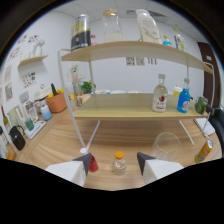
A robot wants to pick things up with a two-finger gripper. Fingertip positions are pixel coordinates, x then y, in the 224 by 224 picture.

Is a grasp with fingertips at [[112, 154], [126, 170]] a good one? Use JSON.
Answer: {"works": true}

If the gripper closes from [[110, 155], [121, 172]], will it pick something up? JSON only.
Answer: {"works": true}

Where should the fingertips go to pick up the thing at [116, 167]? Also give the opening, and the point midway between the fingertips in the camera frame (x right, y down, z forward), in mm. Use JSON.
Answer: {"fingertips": [[108, 155], [129, 169]], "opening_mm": 68, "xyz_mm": [16, 124, 191]}

